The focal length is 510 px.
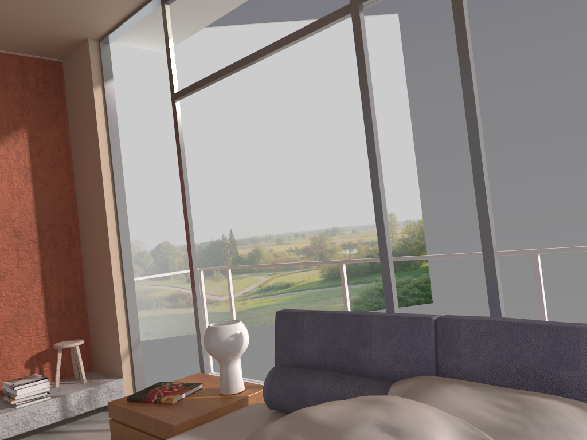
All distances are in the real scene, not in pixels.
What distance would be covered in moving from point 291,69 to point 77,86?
18031mm

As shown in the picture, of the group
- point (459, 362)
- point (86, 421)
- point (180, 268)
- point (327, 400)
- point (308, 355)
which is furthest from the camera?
point (180, 268)

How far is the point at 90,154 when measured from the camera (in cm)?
443

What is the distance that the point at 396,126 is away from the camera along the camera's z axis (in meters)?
22.0

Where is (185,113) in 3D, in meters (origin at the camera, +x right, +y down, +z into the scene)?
(-4.51, -4.46, 21.20)

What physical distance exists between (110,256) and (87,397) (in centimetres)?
113

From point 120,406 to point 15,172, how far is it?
2.75 metres

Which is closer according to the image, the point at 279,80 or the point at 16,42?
the point at 16,42

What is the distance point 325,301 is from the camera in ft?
70.4

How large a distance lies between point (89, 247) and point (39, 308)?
655mm

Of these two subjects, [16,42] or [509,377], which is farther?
[16,42]

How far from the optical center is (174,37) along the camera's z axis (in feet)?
14.8

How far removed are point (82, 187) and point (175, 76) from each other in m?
1.55

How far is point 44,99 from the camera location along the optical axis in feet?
15.0

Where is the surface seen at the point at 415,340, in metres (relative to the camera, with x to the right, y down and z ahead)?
(0.45, 0.44, 1.85)

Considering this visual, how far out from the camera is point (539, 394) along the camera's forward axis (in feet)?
4.59

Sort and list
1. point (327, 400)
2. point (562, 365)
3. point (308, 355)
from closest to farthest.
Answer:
point (562, 365), point (327, 400), point (308, 355)

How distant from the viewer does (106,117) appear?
172 inches

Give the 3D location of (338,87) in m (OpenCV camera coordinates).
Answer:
(1.93, -5.70, 21.84)

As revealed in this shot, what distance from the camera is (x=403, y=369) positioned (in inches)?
73.7

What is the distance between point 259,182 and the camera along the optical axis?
70.1 feet

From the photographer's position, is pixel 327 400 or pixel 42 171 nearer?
pixel 327 400

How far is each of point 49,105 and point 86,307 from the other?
73.9 inches
